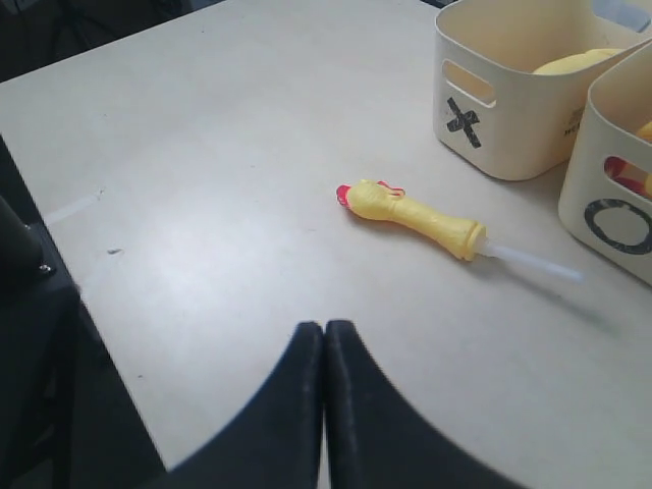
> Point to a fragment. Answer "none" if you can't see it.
(413, 213)
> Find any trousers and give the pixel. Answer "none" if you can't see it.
none
